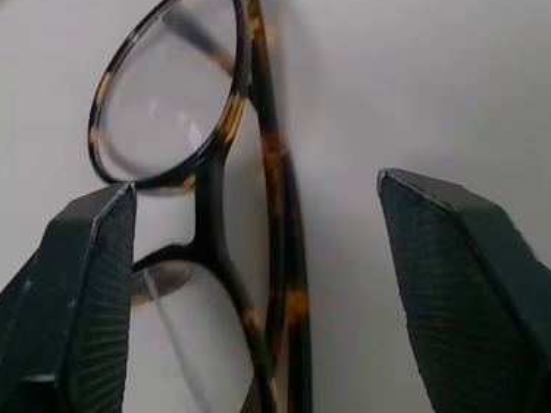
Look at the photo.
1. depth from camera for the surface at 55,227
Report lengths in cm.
The camera is 7.3 cm from the surface at 55,227.
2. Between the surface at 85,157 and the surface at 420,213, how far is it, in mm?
Roughly 86 mm in a straight line.
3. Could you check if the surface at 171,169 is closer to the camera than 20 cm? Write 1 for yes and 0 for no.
1
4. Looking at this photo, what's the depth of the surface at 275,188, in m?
0.130 m from the camera.
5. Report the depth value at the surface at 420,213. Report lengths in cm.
It's about 8.7 cm away.
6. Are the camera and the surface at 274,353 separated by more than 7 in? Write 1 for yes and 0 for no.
0
